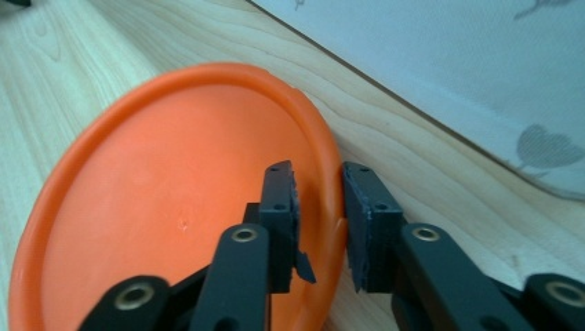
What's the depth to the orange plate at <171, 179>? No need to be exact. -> It's about 14cm away.
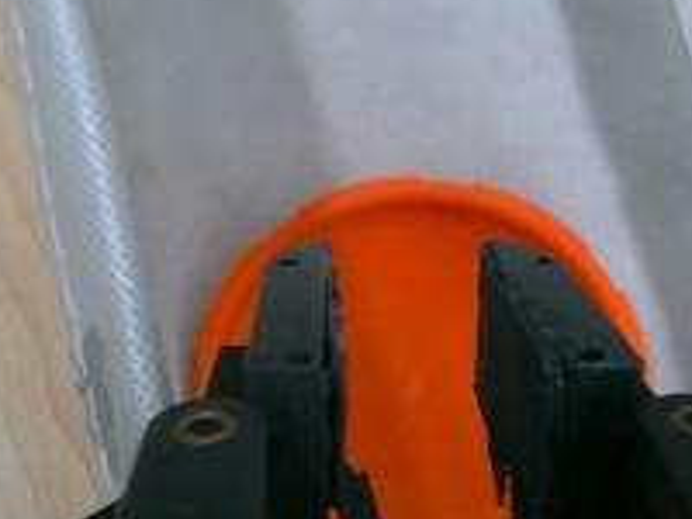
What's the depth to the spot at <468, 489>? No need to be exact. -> It's about 25cm away.
